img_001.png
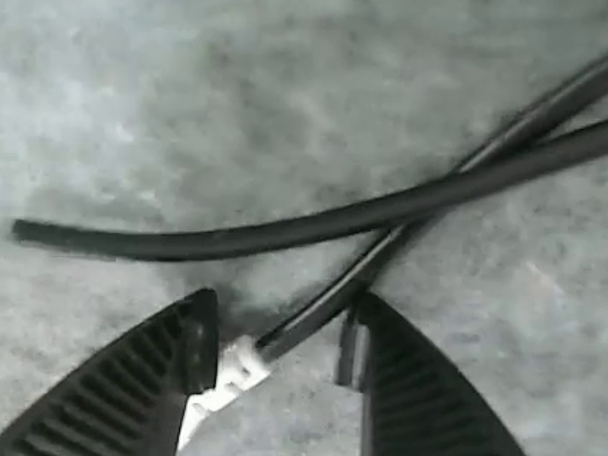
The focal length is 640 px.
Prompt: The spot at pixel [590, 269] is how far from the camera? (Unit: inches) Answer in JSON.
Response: {"value_in": 4.8}

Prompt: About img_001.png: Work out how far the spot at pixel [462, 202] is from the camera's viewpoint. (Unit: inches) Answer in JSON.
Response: {"value_in": 4.2}

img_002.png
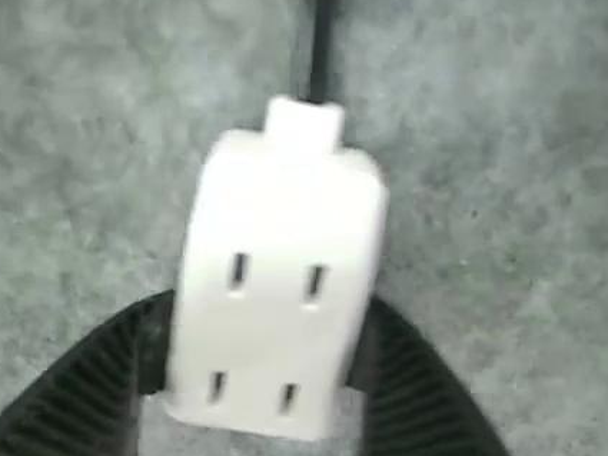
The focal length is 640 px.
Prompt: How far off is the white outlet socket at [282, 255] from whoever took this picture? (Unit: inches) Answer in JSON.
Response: {"value_in": 4.1}

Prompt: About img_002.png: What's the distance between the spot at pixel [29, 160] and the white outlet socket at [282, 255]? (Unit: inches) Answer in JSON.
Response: {"value_in": 1.9}

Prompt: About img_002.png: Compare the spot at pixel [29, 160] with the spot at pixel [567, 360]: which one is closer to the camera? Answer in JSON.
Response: {"value": "spot at pixel [29, 160]"}

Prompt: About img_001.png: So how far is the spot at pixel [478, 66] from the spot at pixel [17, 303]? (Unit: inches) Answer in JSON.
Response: {"value_in": 3.6}

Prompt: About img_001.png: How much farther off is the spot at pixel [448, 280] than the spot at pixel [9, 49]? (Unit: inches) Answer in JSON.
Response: {"value_in": 1.1}

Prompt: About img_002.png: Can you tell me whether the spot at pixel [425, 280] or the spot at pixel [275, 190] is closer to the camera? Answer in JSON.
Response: {"value": "spot at pixel [275, 190]"}

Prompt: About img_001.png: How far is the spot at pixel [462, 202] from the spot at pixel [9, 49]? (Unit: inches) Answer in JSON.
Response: {"value_in": 2.9}

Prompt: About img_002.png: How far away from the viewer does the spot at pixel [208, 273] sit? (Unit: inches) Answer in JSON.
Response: {"value_in": 4.2}

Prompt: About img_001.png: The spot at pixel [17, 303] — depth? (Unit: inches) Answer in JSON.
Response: {"value_in": 4.7}

